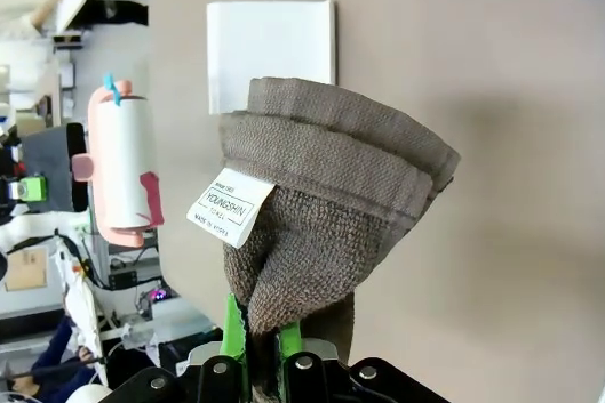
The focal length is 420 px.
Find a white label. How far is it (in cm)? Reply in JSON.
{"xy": [227, 209], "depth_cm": 12.2}
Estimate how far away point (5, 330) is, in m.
5.036
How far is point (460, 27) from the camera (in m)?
0.257
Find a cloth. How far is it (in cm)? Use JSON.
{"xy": [356, 169], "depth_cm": 10.9}
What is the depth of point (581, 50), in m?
0.184
